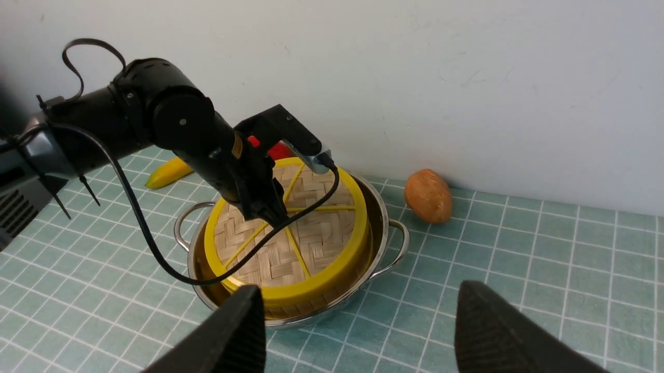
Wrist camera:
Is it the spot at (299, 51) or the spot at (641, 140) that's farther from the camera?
spot at (299, 51)
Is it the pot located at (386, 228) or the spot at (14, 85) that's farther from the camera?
spot at (14, 85)
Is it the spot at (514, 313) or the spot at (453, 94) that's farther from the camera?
spot at (453, 94)
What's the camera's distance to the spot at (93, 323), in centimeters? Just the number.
67.9
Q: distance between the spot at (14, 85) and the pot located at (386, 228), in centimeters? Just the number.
93.7
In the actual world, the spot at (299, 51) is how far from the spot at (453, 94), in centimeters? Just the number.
22.0
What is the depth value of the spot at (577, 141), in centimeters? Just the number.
59.4
